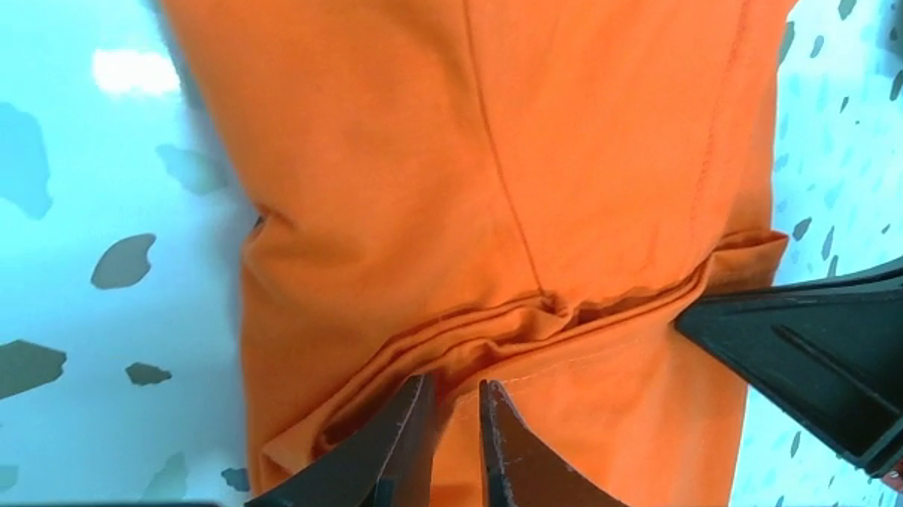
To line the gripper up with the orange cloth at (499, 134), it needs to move 1.2 cm right.
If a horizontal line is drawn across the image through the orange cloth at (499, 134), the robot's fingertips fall below it.
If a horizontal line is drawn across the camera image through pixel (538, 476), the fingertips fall above it.
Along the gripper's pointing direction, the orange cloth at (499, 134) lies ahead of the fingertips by 4.7 cm.
